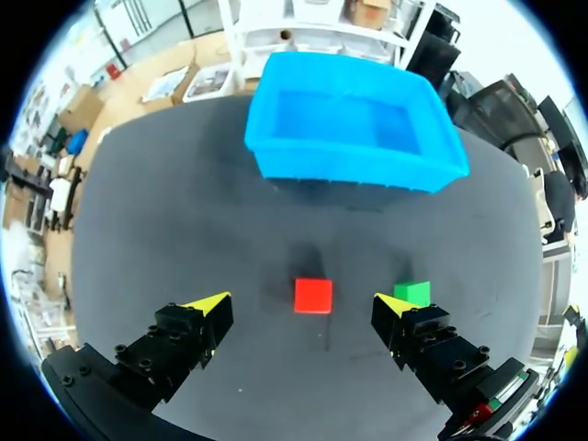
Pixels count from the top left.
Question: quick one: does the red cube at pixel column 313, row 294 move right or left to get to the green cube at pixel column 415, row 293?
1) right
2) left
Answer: 1)

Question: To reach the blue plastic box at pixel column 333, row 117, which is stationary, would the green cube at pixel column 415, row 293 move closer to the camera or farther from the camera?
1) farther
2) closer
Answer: 1)

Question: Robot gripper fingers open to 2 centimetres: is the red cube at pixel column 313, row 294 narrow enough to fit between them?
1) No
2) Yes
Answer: 1)

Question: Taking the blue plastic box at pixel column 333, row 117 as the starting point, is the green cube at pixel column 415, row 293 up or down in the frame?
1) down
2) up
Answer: 1)

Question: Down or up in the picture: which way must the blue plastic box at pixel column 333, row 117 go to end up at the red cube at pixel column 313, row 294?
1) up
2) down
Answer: 2)

